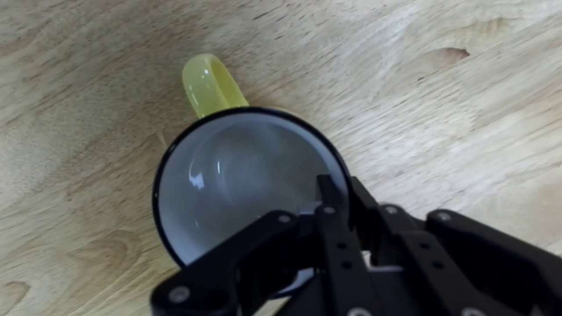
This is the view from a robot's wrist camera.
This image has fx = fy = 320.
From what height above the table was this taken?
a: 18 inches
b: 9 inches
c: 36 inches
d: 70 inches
b

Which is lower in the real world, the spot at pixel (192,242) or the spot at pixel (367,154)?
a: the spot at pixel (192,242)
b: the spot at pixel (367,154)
b

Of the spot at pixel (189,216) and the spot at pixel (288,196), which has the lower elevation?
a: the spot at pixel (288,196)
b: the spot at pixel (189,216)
a

